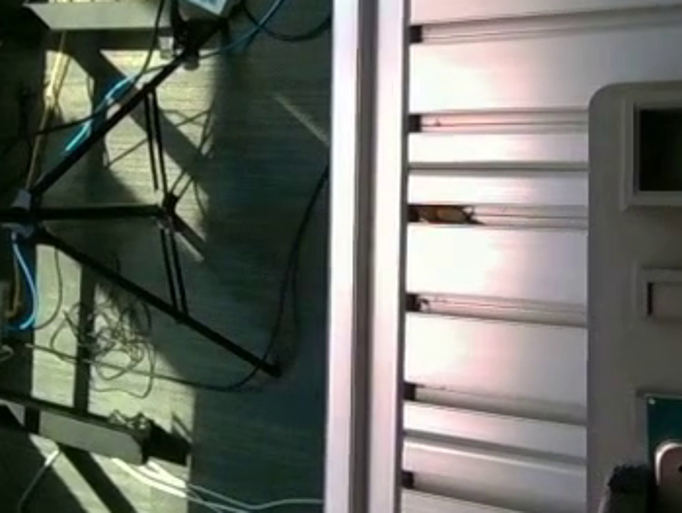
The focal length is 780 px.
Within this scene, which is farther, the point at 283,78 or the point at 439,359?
the point at 283,78

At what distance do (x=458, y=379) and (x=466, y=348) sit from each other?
13mm

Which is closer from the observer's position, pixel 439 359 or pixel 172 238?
pixel 439 359

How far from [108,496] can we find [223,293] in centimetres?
41.0

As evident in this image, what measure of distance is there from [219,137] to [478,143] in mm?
867

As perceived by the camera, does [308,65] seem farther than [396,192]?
Yes

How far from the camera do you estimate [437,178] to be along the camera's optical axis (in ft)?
1.072

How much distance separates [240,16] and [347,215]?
0.884m

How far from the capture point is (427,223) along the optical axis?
13.01 inches

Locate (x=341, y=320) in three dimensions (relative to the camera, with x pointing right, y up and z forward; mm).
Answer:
(0, -27, 336)

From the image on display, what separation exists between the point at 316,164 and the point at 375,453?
0.815 meters

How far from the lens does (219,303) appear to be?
1171mm

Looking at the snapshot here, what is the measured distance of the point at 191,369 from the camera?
1.189 meters

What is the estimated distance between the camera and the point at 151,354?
1205 millimetres

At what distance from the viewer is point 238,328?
3.837 ft

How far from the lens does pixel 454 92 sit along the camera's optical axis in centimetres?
32.2

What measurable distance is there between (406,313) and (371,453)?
0.062 meters

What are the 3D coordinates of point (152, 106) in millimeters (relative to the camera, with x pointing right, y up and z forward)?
(-290, 231, 1157)

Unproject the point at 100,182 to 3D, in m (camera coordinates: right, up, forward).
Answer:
(-0.378, 0.116, 1.182)

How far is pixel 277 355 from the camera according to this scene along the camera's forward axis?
1174 mm

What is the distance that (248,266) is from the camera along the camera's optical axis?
3.799 ft
